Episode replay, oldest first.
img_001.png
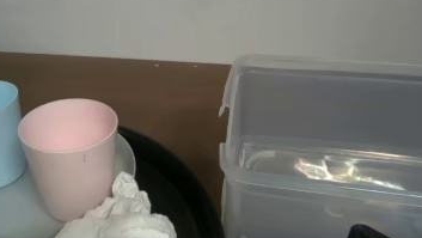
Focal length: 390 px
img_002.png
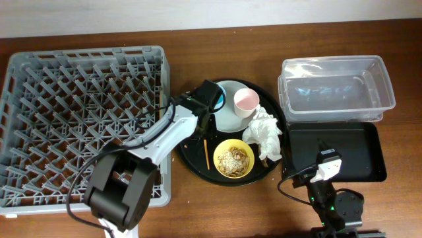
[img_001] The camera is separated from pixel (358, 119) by 398 mm.
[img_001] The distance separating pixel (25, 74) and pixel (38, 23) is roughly 104 mm.
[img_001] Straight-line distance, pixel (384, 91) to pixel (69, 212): 301 mm.
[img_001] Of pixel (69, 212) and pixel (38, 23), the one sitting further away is pixel (38, 23).
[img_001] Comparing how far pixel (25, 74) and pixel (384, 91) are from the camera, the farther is pixel (25, 74).
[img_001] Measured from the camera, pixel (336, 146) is 417 mm away.
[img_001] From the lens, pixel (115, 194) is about 301 mm away.
